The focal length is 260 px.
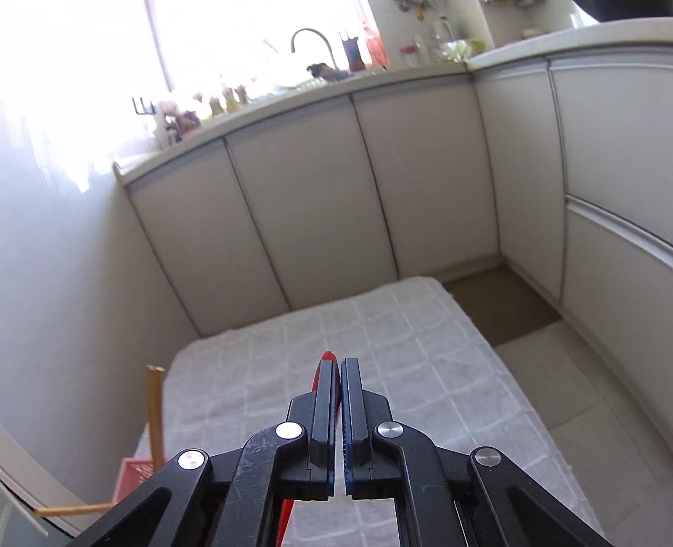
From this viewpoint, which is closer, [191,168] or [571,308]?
[571,308]

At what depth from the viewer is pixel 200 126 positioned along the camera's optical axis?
3.897 ft

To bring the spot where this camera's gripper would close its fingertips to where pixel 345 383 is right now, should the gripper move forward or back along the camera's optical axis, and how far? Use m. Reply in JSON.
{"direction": "back", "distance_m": 0.028}

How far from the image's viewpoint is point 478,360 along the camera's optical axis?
0.325m

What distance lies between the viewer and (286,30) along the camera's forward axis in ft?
3.490

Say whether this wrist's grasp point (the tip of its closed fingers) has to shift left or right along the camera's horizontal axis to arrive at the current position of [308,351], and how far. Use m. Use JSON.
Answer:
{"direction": "left", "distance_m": 0.042}

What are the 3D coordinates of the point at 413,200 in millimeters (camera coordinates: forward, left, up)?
(922, -266, 247)

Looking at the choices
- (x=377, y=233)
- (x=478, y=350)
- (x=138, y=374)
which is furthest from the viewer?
(x=377, y=233)

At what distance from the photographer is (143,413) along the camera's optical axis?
0.585 m

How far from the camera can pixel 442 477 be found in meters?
0.054

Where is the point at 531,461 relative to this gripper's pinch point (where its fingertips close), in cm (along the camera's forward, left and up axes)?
(5.8, -19.2, -14.7)

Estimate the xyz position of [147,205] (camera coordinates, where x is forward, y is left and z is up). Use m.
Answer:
(0.820, 0.644, 0.235)

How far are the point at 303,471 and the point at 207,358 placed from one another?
1.635ft

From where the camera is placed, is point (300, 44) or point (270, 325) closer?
point (270, 325)

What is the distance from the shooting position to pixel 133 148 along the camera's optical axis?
815 millimetres

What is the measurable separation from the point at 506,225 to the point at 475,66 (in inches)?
19.22

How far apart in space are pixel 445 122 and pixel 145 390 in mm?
1231

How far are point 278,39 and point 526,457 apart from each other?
5.572 feet

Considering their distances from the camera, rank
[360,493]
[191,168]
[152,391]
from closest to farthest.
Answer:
[360,493], [152,391], [191,168]

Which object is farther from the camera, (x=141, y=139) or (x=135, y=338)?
(x=141, y=139)

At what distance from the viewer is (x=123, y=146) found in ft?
2.469

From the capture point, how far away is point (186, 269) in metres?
0.942

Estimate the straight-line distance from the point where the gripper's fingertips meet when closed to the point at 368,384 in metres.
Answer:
0.252

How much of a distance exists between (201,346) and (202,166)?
579 mm

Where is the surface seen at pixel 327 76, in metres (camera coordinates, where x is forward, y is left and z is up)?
(1.081, 0.030, 0.889)

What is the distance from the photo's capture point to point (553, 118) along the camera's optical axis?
16.11 inches

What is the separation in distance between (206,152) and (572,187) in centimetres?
99.5
